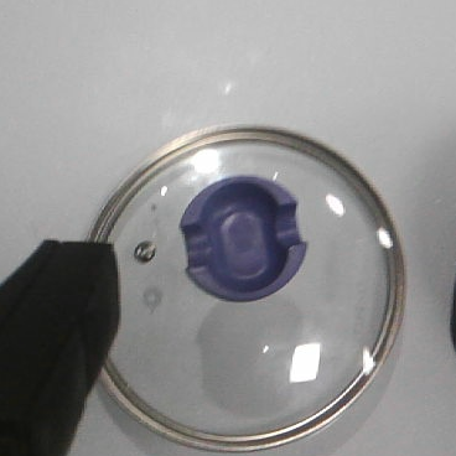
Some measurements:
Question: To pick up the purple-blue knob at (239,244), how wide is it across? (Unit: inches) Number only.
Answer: 2.0

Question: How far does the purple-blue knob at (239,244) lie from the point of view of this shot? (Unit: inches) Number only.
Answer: 10.9

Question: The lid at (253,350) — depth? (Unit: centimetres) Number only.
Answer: 31.0

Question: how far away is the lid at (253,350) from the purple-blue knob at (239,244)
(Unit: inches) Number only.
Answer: 2.6

